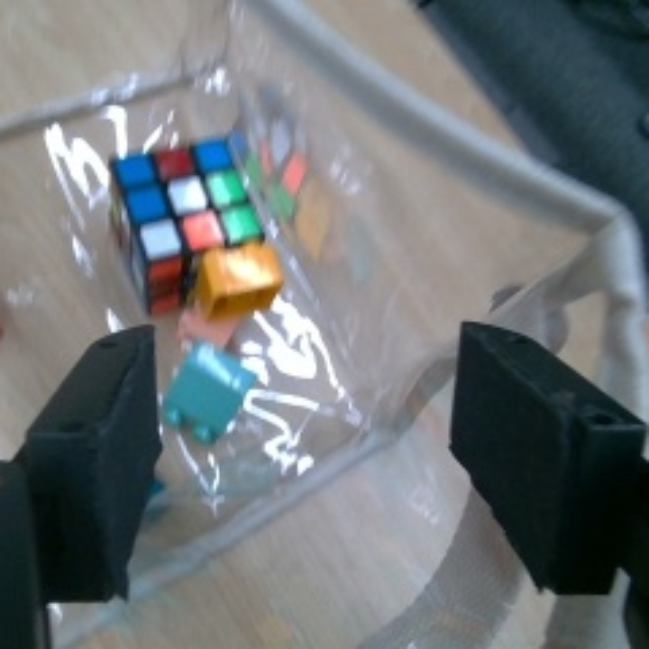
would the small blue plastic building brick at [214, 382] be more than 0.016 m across Yes.
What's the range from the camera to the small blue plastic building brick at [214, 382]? About 0.260 m.
